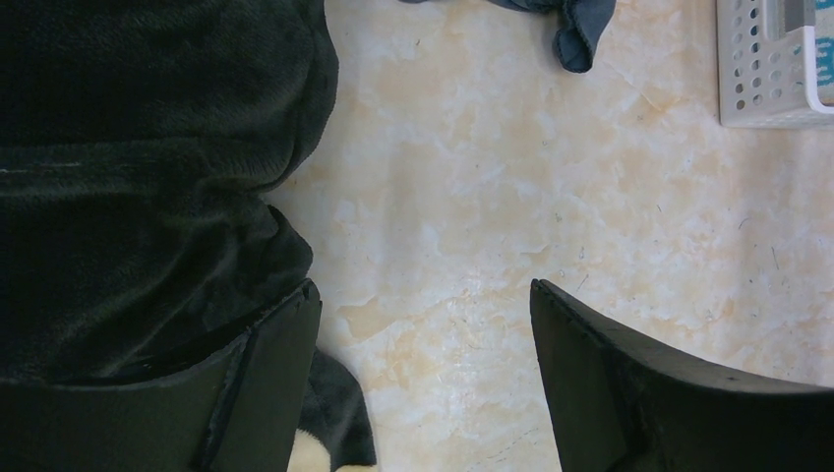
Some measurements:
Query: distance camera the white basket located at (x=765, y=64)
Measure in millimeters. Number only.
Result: 351
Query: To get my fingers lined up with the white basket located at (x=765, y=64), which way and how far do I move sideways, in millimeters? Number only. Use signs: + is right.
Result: 285
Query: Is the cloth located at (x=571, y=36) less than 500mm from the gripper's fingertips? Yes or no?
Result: yes
